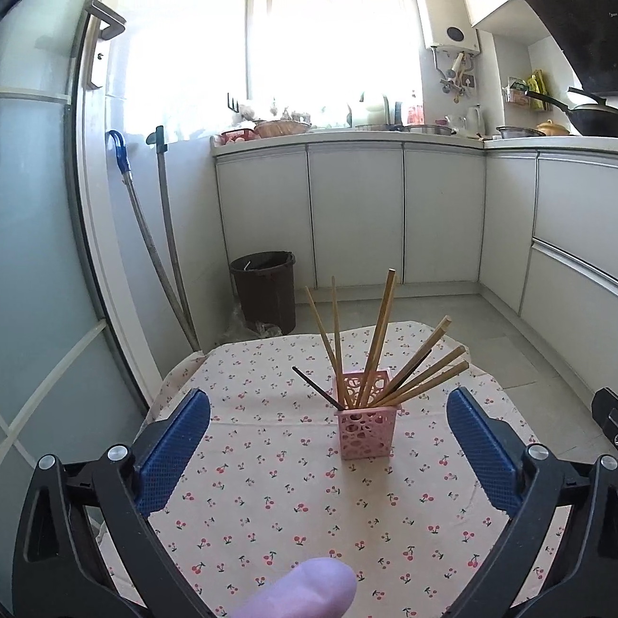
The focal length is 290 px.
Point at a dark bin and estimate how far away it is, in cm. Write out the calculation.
Location: (266, 290)
Endpoints: (236, 293), (294, 292)
Size in the image = √((294 − 236)² + (293 − 292)²) = 58 px
Actual size ≈ 22.3 cm
Depth = focal length × actual size ÷ size in the image = 290 × 22.3 ÷ 58 = 111.5 cm
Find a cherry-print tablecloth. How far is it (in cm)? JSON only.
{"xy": [283, 514], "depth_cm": 28.7}
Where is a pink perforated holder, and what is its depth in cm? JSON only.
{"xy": [368, 434], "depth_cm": 33.4}
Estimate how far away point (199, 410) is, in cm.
9.9
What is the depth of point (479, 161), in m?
1.079
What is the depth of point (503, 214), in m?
1.031
